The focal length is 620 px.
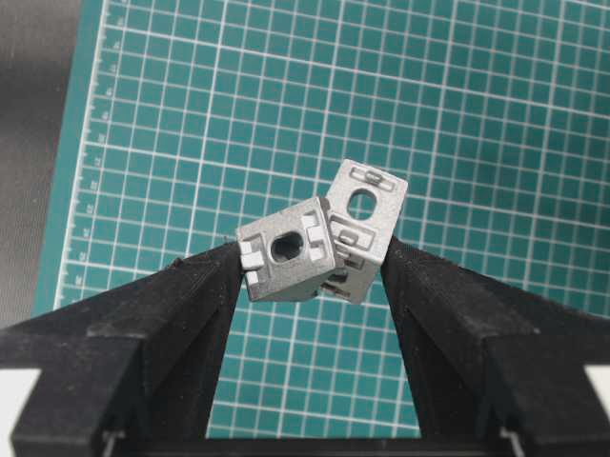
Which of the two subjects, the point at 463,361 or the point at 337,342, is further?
the point at 337,342

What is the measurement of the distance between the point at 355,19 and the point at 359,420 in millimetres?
169

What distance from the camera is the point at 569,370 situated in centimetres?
7.9

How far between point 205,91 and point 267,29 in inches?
1.45

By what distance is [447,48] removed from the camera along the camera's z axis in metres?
0.266

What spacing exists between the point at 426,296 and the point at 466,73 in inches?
7.04

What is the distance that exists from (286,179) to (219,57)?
5.7 centimetres

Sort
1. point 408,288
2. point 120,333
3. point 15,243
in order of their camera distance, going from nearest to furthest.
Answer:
point 120,333 < point 408,288 < point 15,243

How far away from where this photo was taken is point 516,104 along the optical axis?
26.9 cm

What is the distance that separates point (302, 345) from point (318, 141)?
8.5cm

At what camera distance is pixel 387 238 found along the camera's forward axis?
0.449 ft

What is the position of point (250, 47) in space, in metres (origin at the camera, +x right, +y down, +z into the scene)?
(-0.021, -0.079, 0.256)

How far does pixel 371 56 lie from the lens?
262 mm

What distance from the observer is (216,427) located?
0.254 m

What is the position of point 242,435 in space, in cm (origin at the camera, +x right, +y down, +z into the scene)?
(-2.4, 8.1, 25.5)

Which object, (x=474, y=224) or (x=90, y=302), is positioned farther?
(x=474, y=224)

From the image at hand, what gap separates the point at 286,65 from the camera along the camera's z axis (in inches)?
10.16

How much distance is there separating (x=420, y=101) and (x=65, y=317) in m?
0.204

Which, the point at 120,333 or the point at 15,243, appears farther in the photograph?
the point at 15,243

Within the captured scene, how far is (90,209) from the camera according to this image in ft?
0.817

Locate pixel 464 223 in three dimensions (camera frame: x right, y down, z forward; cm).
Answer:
(7.0, -0.6, 26.6)

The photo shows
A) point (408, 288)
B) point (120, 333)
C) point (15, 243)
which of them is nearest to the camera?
point (120, 333)

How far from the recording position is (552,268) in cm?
27.0
